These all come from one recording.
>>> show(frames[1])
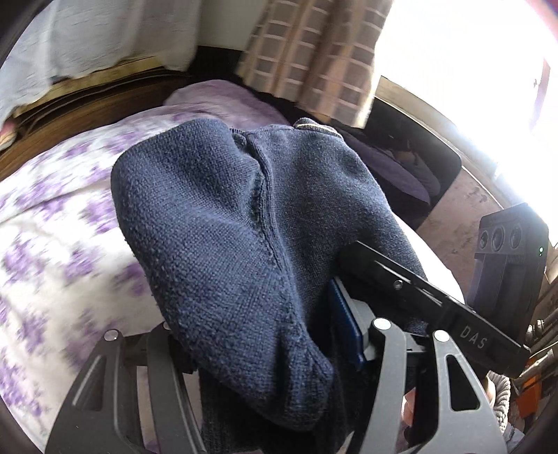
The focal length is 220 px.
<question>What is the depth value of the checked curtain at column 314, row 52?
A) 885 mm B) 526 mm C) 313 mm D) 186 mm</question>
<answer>C</answer>
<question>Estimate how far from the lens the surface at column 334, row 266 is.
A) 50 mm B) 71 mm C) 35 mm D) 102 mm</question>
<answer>D</answer>
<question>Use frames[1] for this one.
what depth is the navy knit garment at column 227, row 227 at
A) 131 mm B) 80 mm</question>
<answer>B</answer>
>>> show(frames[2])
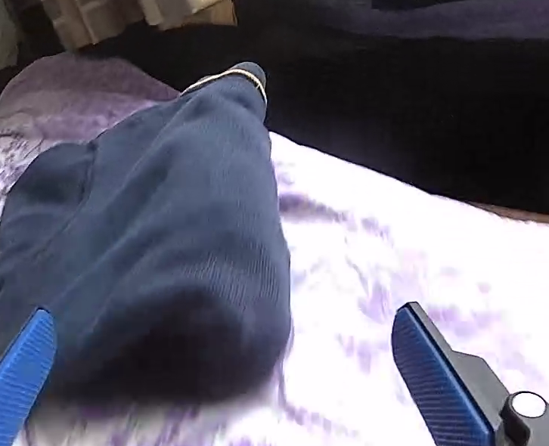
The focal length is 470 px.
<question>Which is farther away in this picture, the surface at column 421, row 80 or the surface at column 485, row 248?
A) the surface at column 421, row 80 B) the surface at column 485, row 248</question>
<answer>A</answer>
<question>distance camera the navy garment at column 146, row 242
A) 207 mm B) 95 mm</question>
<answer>A</answer>
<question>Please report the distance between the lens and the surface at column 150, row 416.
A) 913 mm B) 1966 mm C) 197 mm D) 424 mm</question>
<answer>C</answer>
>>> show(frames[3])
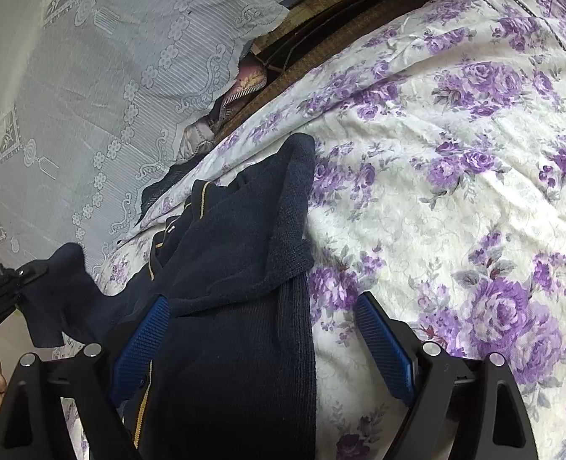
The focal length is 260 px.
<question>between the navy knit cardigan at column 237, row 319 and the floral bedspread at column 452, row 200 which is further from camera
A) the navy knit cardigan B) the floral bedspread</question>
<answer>A</answer>
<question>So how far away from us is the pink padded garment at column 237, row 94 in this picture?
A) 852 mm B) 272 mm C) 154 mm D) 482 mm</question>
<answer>D</answer>
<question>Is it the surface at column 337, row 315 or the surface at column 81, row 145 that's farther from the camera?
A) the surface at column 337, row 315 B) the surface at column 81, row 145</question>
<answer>B</answer>
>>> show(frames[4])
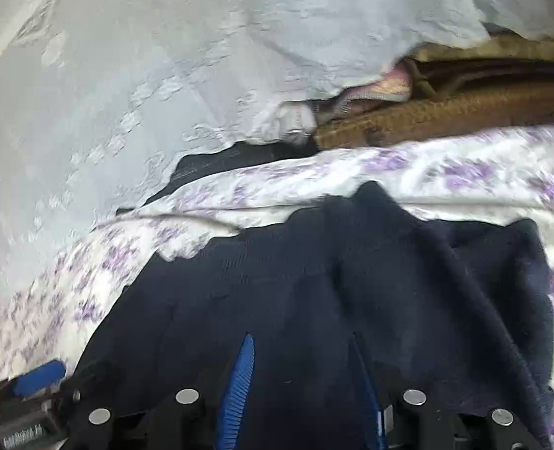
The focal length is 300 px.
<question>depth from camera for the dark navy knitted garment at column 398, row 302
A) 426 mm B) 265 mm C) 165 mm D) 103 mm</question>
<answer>C</answer>
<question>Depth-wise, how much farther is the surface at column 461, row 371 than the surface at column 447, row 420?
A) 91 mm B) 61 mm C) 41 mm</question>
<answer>B</answer>
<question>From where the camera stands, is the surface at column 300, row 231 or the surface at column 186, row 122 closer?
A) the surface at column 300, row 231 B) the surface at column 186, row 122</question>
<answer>A</answer>
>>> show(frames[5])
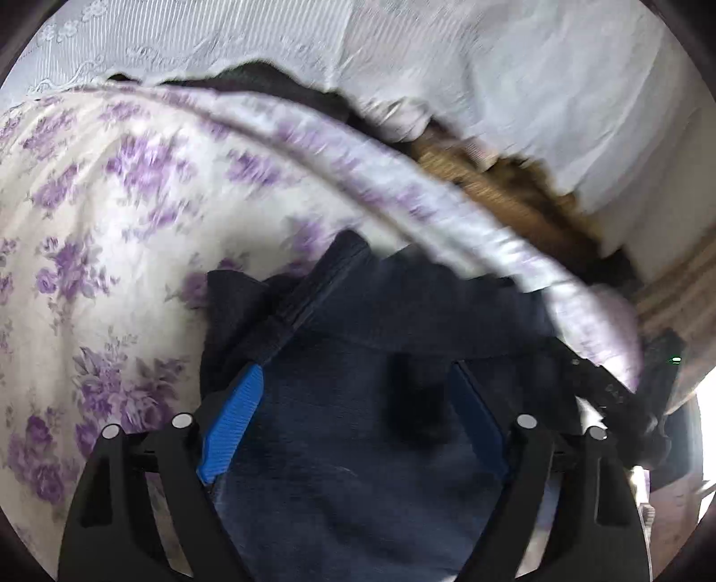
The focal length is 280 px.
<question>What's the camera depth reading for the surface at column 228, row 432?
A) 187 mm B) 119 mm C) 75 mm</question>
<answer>C</answer>
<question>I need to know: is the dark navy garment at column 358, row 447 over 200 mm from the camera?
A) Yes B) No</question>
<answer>B</answer>
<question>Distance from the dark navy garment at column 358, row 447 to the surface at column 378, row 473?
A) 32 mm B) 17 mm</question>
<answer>B</answer>
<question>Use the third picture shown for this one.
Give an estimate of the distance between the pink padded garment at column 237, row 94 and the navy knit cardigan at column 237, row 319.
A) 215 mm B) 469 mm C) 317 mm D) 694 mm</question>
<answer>B</answer>
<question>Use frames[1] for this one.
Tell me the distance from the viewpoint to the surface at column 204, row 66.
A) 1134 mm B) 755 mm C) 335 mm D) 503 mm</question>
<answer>D</answer>
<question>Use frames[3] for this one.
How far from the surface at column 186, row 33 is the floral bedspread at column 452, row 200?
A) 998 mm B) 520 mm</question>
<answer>B</answer>
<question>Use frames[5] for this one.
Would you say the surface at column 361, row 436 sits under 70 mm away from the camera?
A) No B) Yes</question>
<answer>A</answer>
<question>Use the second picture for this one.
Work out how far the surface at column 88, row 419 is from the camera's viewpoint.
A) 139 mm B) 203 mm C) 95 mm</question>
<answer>B</answer>
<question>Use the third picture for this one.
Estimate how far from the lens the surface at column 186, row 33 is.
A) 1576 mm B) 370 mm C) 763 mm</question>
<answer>B</answer>
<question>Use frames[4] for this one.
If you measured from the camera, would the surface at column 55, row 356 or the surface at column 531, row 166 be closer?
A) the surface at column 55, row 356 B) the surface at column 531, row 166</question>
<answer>B</answer>
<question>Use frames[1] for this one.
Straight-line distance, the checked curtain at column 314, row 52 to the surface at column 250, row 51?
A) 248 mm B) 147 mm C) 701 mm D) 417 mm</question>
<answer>B</answer>
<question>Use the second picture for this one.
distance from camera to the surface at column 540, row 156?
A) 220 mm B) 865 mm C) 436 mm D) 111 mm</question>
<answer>C</answer>
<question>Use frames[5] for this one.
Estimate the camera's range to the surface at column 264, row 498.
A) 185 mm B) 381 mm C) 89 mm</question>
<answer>C</answer>
